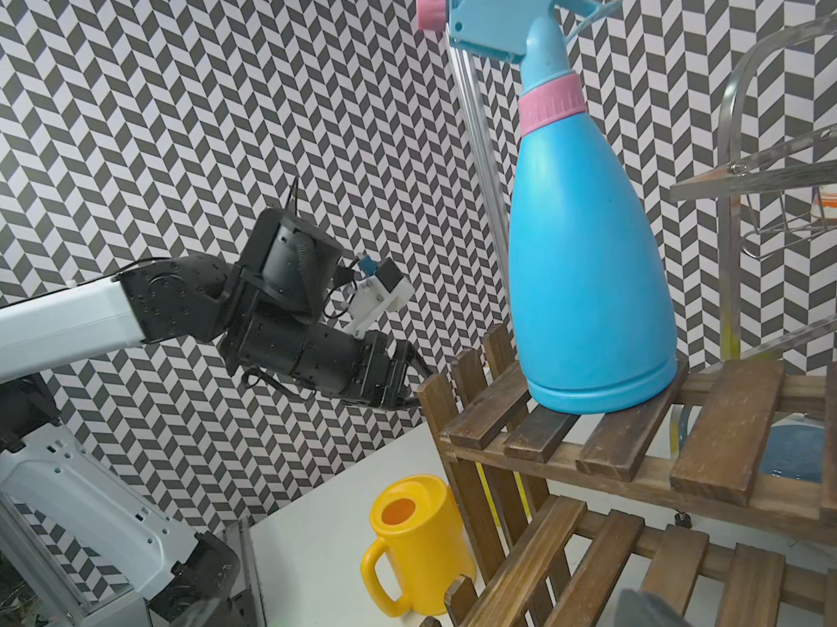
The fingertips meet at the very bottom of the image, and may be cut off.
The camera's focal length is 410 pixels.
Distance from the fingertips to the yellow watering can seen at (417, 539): thirty-five centimetres.
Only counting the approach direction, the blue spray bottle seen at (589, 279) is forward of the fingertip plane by thirteen centimetres.
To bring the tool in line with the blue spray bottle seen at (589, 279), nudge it right.
